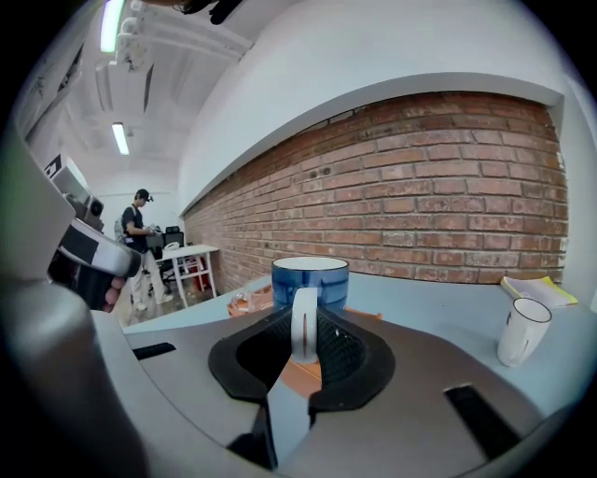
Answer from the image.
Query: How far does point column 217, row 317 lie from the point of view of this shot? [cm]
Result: 30.0 cm.
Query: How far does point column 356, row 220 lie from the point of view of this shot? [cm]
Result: 52.6 cm.
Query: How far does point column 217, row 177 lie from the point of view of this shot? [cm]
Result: 106.7 cm.
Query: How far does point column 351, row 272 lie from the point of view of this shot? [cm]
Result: 56.3 cm.
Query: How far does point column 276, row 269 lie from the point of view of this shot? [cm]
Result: 12.0 cm.
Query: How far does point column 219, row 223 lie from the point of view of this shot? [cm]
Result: 137.2 cm.
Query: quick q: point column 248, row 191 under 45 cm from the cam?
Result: No.
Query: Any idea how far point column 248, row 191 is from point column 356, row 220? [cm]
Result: 78.8 cm.
